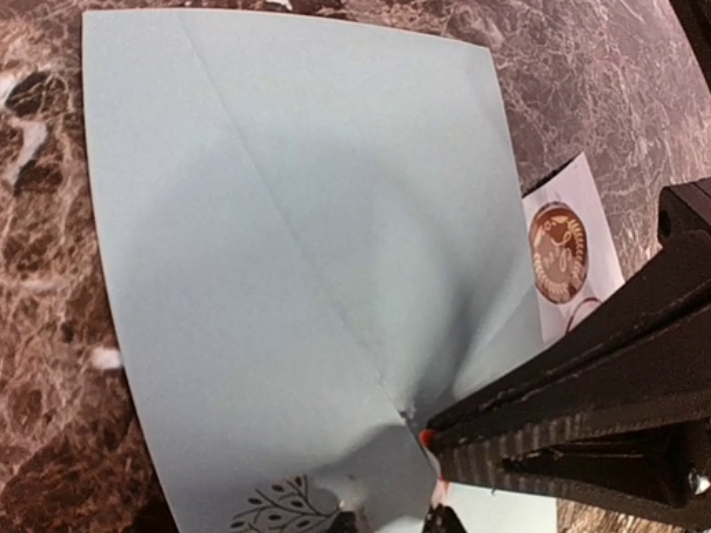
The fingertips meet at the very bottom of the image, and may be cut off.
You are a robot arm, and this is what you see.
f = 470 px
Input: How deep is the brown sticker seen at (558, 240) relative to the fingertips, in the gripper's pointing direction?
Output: The brown sticker seen at (558, 240) is 7.6 centimeters ahead.
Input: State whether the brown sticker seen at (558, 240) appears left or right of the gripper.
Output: The brown sticker seen at (558, 240)? right.
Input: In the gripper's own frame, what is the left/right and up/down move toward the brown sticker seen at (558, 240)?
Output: In the gripper frame, pointing the fingers straight at the brown sticker seen at (558, 240) calls for a shift of 5.4 centimeters to the right and 3.9 centimeters up.
